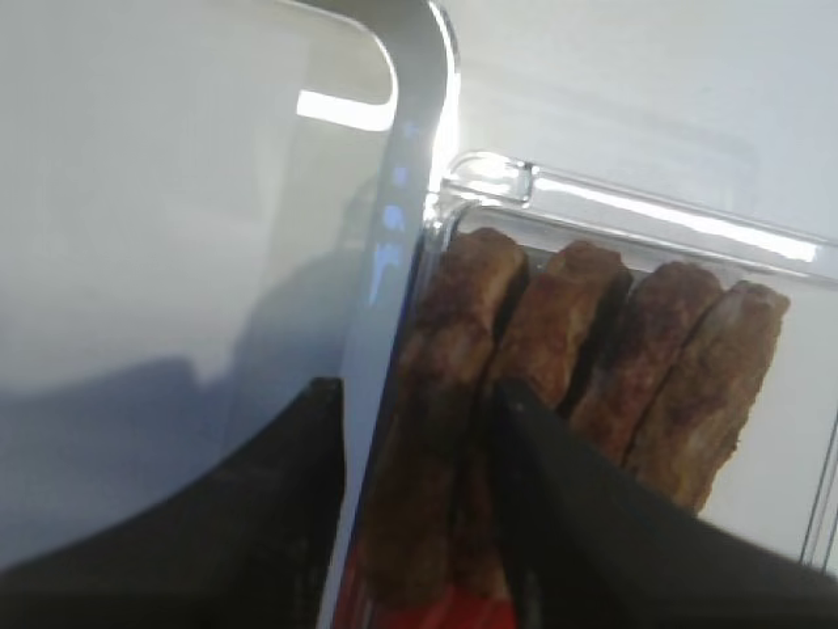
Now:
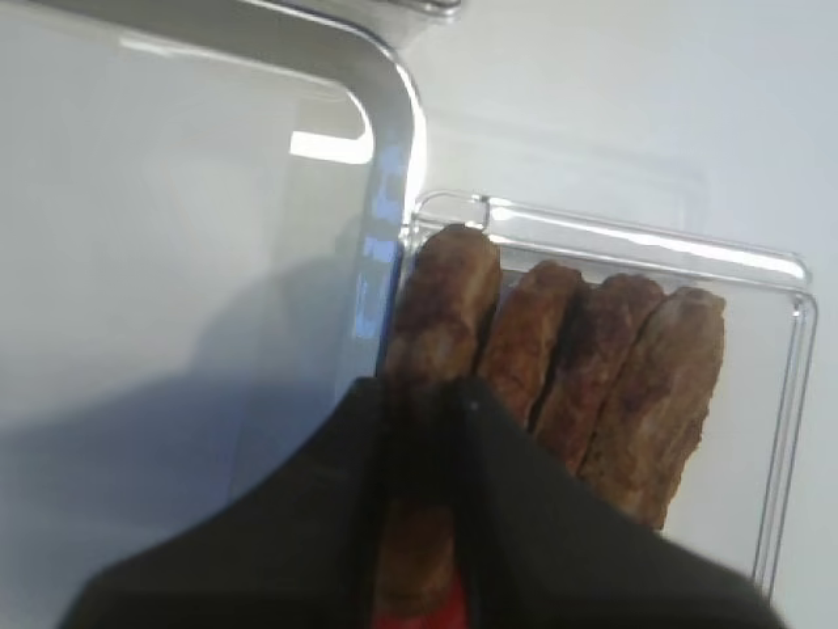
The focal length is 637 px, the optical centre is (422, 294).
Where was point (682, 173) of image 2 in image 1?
[744, 149]
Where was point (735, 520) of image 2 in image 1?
[766, 533]
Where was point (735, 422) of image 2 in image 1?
[776, 428]
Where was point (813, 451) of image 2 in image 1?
out of view
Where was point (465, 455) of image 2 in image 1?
on the gripper
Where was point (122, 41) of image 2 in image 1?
out of view
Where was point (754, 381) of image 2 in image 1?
[801, 385]
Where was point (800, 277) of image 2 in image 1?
out of view
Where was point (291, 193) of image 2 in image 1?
[300, 148]
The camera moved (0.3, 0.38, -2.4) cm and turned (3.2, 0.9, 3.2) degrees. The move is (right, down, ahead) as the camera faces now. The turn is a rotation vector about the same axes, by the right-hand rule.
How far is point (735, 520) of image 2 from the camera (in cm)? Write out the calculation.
Match in image 1: (766, 533)
Lens distortion: small
With the camera's turn undone = (766, 533) rotated by (-3.2, -0.9, -3.2) degrees = (774, 552)
Shift in x = 774 - 735 = 39 px
Pixels from centre = 774 - 422 = 352 px
Depth = (focal length * move right - pixels from centre * move ahead) / shift = (637 * 0.3 - 352 * (-2.4)) / 39 = (191.1 - (-844.8)) / 39 = 1035.9 / 39 = 26.6 cm
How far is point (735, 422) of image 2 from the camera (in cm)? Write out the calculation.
Match in image 1: (776, 428)
Lens distortion: small
With the camera's turn undone = (776, 428) rotated by (-3.2, -0.9, -3.2) degrees = (775, 444)
Shift in x = 775 - 735 = 40 px
Pixels from centre = 775 - 422 = 353 px
Depth = (focal length * move right - pixels from centre * move ahead) / shift = (637 * 0.3 - 353 * (-2.4)) / 40 = (191.1 - (-847.2)) / 40 = 1038.3 / 40 = 26.0 cm
